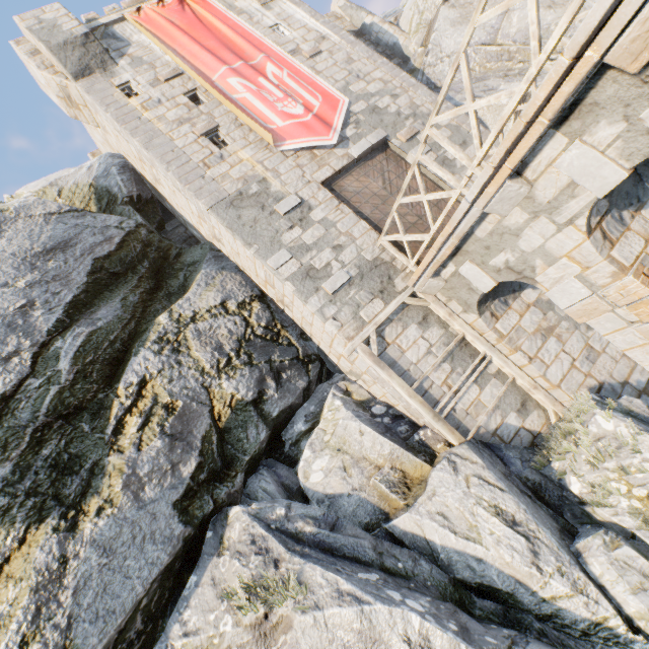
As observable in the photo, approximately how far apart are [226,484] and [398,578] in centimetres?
380

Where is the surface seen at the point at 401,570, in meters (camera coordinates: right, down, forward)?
(1.27, 4.08, 5.38)

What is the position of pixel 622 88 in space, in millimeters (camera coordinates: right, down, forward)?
(3269, -2590, 3564)

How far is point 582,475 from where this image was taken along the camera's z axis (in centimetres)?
599

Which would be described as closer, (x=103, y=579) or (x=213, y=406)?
(x=103, y=579)

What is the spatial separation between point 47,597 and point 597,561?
333 inches

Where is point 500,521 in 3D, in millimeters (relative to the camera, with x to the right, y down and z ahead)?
(2902, 3253, 5352)

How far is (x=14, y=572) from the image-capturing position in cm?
517

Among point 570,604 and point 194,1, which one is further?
point 194,1

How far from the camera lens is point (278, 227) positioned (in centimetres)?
880

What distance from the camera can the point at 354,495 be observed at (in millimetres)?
6750

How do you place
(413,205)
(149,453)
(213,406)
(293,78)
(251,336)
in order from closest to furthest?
(149,453) → (213,406) → (251,336) → (413,205) → (293,78)

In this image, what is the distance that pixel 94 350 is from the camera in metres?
7.54

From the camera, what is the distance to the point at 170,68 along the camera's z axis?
10.7 meters

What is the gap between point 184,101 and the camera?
10.2 meters

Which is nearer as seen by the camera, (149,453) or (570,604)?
(570,604)

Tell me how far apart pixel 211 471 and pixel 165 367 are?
263cm

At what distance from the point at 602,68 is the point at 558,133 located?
2.42 feet

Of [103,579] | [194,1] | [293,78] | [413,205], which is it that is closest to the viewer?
[103,579]

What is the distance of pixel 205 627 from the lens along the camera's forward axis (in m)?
5.18

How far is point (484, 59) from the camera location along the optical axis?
43.3ft

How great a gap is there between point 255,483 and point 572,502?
21.0ft

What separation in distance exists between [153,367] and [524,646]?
8143mm
